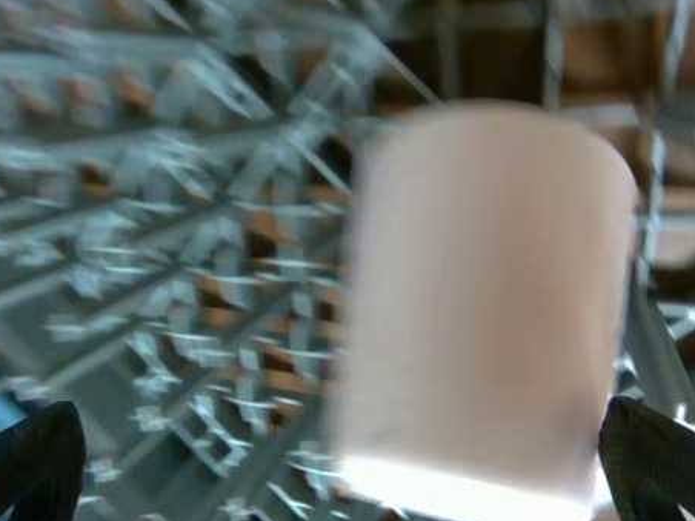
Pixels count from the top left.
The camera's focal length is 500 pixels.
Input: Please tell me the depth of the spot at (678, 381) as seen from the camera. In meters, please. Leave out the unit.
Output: 0.143
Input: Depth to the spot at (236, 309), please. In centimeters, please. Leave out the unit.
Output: 28.2
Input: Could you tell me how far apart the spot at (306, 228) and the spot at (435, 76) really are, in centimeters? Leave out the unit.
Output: 9.1
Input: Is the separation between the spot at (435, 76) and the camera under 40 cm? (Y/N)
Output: Y.
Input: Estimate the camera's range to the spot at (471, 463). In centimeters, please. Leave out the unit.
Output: 9.1
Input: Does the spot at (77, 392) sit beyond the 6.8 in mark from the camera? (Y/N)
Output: Y.
